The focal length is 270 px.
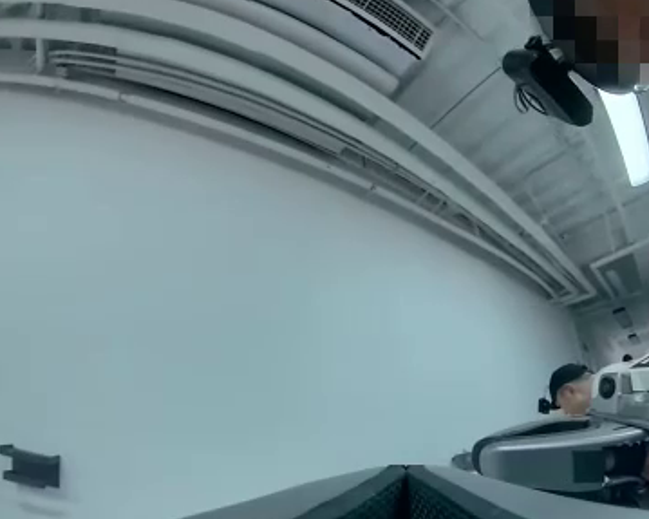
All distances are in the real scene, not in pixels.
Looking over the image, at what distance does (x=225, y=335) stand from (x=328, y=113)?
3.558ft

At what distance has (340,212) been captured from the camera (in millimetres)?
1552

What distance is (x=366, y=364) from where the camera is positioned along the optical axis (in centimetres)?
111.2

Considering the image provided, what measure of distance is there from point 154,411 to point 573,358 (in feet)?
13.247

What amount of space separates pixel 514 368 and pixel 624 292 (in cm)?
280.0

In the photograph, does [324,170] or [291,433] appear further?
[324,170]

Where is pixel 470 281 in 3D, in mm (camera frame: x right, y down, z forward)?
(1086, 127, 1853)

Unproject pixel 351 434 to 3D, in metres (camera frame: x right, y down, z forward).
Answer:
(0.078, 0.671, 0.909)

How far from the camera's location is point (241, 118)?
1.444m

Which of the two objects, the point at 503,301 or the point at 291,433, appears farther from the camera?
the point at 503,301

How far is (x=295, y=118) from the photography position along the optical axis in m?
1.441

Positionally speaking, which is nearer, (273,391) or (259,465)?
(259,465)

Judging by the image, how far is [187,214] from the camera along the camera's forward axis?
1137 mm

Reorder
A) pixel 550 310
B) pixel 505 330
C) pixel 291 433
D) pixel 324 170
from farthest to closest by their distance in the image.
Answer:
pixel 550 310 → pixel 505 330 → pixel 324 170 → pixel 291 433

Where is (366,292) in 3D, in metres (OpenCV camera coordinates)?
(0.201, 0.157, 1.335)

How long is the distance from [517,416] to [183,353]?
2.029 meters

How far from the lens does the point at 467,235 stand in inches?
73.19

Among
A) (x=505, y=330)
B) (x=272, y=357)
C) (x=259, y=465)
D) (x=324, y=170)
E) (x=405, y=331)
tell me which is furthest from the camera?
(x=505, y=330)

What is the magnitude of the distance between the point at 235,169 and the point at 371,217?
781 mm

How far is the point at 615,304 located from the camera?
2.580 m

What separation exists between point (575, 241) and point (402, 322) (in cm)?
242.8

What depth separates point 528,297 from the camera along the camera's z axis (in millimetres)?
2284

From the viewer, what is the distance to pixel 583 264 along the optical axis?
7.096 feet
